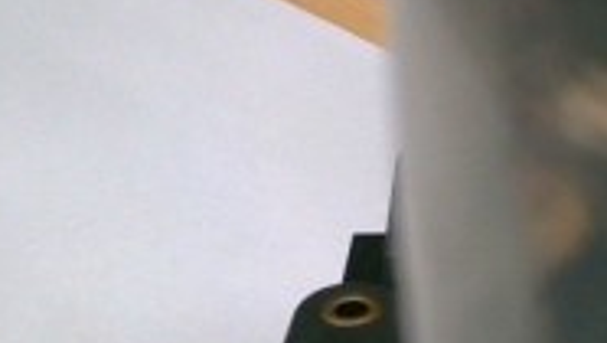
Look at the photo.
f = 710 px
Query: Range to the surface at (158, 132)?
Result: 415 mm.
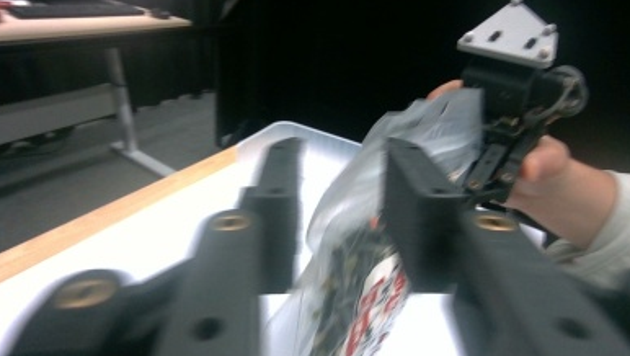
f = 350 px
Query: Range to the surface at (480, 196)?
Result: 218 mm.
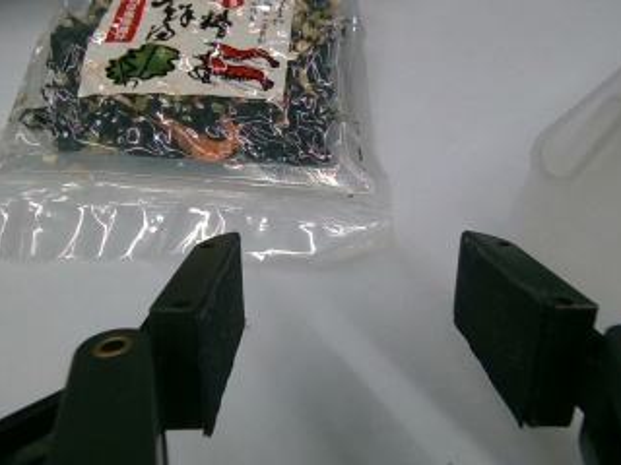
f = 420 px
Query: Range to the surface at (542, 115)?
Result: 216 mm.
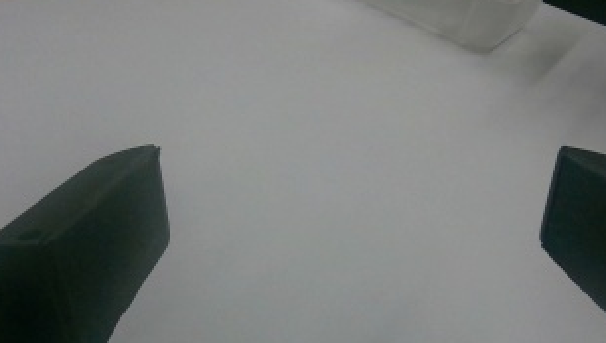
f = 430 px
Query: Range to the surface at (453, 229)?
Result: 229 mm.
